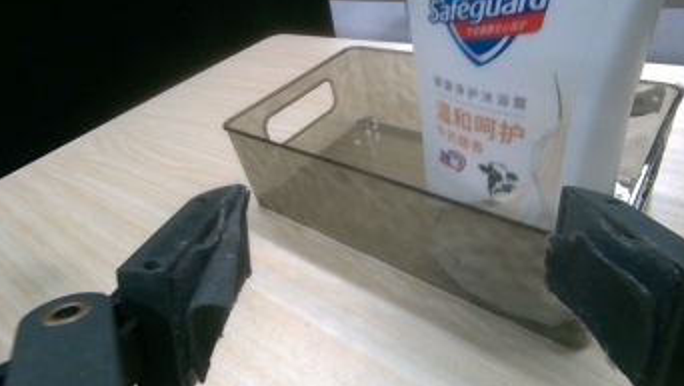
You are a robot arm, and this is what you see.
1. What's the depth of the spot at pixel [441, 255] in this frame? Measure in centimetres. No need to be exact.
24
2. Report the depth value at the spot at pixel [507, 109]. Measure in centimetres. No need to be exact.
16
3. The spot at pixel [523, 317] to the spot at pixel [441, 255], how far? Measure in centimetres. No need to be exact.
5
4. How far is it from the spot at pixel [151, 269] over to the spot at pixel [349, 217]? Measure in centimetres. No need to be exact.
21
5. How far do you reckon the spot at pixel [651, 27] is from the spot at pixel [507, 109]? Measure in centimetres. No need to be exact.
5
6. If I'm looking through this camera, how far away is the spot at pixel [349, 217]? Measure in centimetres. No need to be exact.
28
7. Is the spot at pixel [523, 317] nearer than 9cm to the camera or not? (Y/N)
N
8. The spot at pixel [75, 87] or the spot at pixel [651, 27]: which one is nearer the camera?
spot at pixel [651, 27]
